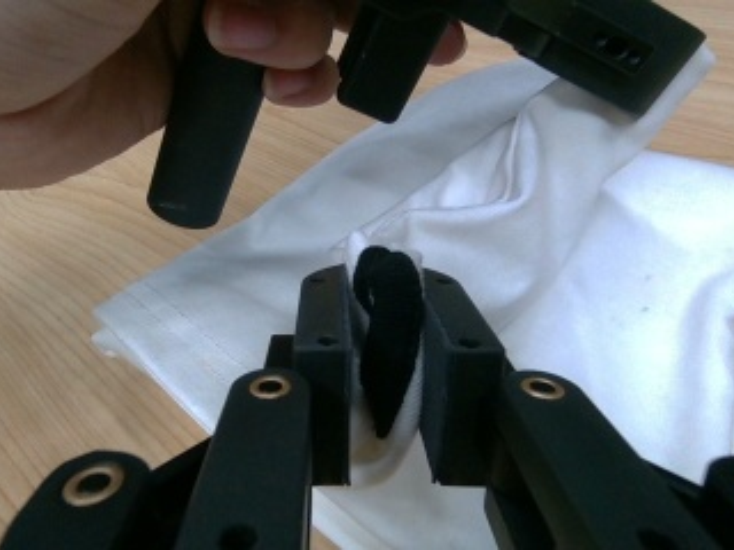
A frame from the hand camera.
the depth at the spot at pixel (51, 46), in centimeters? ~8.2 centimeters
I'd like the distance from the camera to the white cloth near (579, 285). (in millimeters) ~169 millimeters
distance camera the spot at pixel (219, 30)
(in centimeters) ~10.7 centimeters
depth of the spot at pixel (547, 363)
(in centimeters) ~14.8 centimeters
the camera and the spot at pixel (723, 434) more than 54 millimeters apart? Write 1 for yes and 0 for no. 1
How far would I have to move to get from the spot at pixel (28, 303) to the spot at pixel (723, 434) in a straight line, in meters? ~0.260 meters
